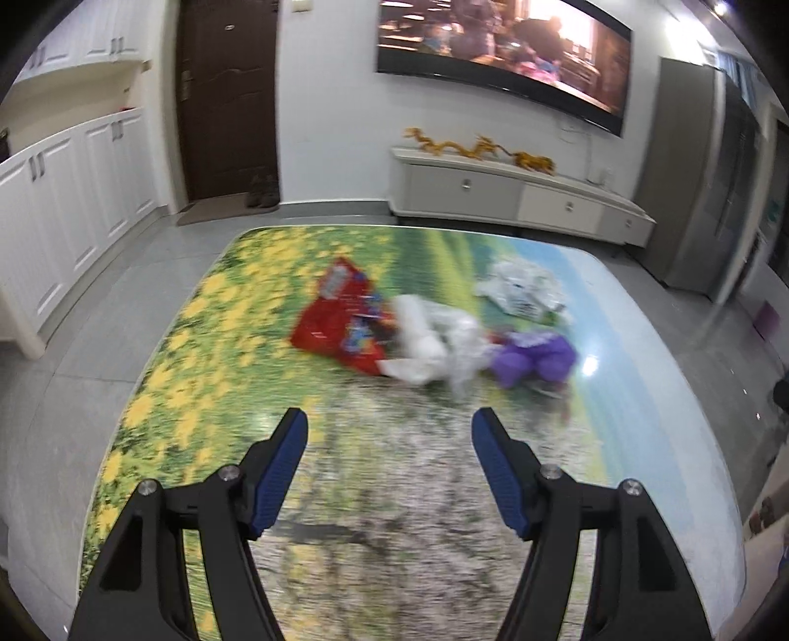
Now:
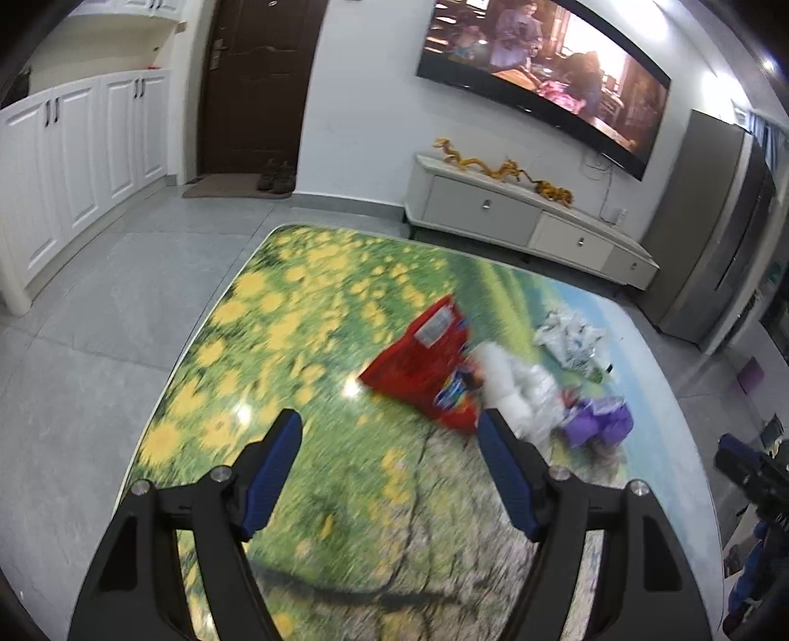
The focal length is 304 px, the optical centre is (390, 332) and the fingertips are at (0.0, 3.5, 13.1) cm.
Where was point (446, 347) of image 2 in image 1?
[347, 300]
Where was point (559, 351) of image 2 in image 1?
[502, 298]
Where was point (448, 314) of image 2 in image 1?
[344, 270]
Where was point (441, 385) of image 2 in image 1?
[344, 332]
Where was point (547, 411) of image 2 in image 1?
[469, 351]
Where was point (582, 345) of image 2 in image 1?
[524, 288]
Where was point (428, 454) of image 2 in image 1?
[342, 398]
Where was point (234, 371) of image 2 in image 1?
[195, 350]
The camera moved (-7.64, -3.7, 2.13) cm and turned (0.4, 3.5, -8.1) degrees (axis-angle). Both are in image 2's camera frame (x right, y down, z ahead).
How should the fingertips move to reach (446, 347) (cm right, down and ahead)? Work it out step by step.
Match in image 1: (347, 300)
Lens distortion: small
Corrected for the turn = (347, 300) rotated by (-0.4, -3.5, 8.1) degrees = (333, 295)
Parallax in x = 333 - 446 = -113 px
Pixels from centre = 333 - 390 = -57 px
Depth = (focal length * move right - pixels from centre * move ahead) / parallax = (304 * (-7.64) - (-57) * 2.13) / (-113) = (-2322.56 - (-121.41)) / (-113) = -2201.15 / (-113) = 19.5 cm
Right of the camera = (x - centre x) * depth / focal length = (446 - 390) * 19.5 / 304 = 3.6 cm
Down from the camera = (y - centre y) * depth / focal length = (347 - 332) * 19.5 / 304 = 1.0 cm
Offset = (right, down, depth) - fingertips = (3.6, 1.0, 19.5) - (0.0, 3.5, 13.1) = (3.6, -2.5, 6.4) cm
Between the fingers? no
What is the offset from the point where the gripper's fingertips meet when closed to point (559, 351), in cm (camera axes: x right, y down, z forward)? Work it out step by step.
Match in image 1: (502, 298)
Lens distortion: too large to triangulate
Depth: about 27.5 cm
Right of the camera: about 17.3 cm
Down from the camera: about 2.0 cm
Offset = (right, down, depth) - fingertips = (17.3, 2.0, 27.5) - (0.0, 3.5, 13.1) = (17.3, -1.5, 14.4) cm
Between the fingers? no
